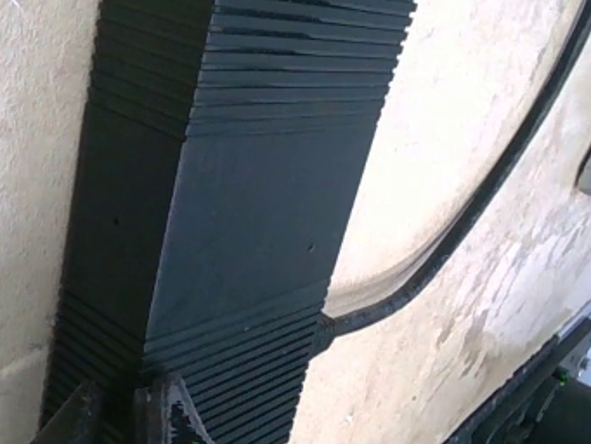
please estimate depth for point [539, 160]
Approximately 38 centimetres.
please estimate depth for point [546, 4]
Approximately 30 centimetres.
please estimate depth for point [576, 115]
Approximately 40 centimetres.
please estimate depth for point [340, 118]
Approximately 16 centimetres.
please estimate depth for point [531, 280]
Approximately 46 centimetres.
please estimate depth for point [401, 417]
Approximately 37 centimetres.
